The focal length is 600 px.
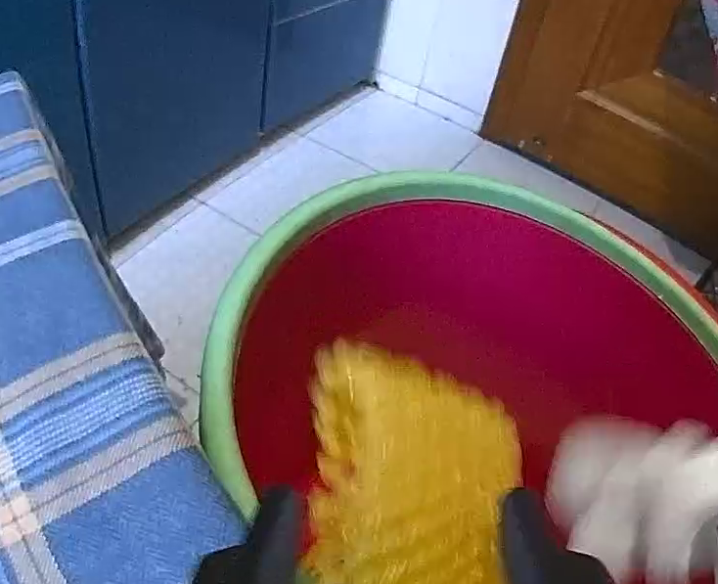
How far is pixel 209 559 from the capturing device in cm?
9.0

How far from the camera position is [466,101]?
4.311 ft

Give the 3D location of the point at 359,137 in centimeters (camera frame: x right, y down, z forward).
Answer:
(-0.2, -33.1, 126.4)

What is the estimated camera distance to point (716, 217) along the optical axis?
1080 mm

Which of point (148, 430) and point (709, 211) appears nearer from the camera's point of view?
point (148, 430)

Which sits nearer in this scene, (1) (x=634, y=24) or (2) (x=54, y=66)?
(2) (x=54, y=66)

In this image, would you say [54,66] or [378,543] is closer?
[378,543]

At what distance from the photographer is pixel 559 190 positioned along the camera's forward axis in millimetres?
1228

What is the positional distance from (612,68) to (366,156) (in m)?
0.528

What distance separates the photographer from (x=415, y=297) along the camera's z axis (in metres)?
0.329

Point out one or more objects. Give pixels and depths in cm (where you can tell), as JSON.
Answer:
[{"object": "wooden door", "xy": [625, 0], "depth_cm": 94.7}, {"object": "yellow foam net", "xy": [413, 557]}]

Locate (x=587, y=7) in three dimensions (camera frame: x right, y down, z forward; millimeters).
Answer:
(419, -551, 998)

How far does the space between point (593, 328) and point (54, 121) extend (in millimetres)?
696

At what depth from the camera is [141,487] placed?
15.7 centimetres

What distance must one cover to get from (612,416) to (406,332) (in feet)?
0.431

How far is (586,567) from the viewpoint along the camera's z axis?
84 millimetres

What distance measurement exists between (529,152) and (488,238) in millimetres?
1048

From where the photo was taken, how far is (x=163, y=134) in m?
0.902
